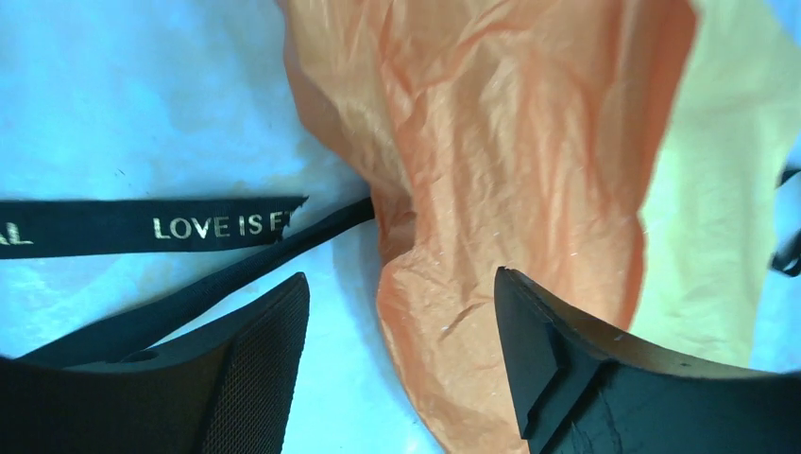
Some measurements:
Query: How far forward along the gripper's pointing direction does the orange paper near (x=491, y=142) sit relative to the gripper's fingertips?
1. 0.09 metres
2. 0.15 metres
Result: 1
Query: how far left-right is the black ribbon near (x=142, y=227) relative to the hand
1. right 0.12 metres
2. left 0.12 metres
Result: 2
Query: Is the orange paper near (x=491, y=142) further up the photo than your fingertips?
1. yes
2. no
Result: 1
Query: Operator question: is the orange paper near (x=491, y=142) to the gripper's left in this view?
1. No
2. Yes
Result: 1
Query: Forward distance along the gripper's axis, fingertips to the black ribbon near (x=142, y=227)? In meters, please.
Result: 0.04 metres
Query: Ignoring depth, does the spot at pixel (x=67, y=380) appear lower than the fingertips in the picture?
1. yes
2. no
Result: 1
